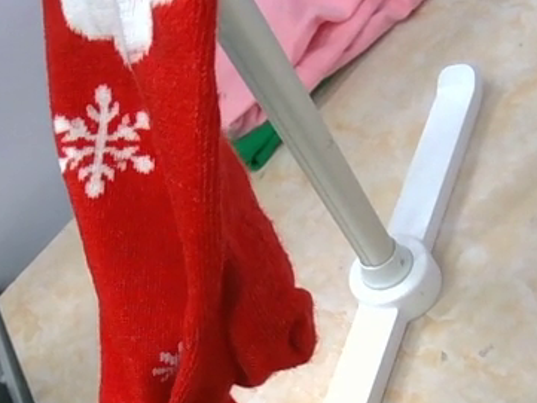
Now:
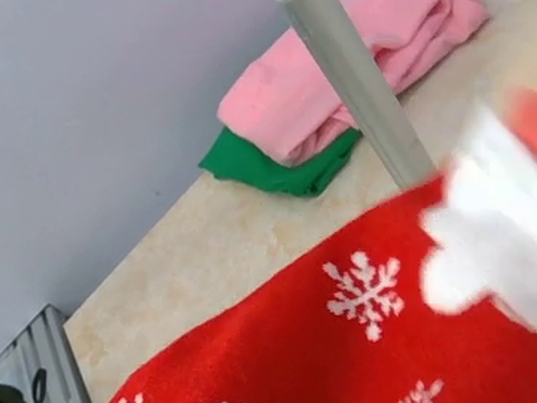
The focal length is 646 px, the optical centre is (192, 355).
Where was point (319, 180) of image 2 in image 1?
[259, 154]
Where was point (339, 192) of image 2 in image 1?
[281, 166]
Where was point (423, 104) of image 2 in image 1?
[364, 80]
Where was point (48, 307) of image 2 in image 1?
out of view
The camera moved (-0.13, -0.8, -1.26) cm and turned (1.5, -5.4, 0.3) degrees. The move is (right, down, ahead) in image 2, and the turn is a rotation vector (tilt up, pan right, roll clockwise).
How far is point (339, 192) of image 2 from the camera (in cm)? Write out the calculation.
Match in image 1: (281, 166)
Lens distortion: small
Without the rotation = (281, 166) rotated by (-1.5, 5.4, -0.3) degrees = (342, 180)
Parallax in y = 180 − 192 = -12 px
Pixels from centre = 180 − 355 = -175 px
Depth = (focal length × move down − pixels from centre × move ahead) / parallax = (646 × (-0.8) − (-175) × (-1.26)) / (-12) = (-516.8 − 220.5) / (-12) = -737.3 / (-12) = 61.4 cm
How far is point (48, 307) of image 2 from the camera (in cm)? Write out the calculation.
Match in image 1: out of view, so can't triangulate
Depth by eye ≈ 88.1 cm
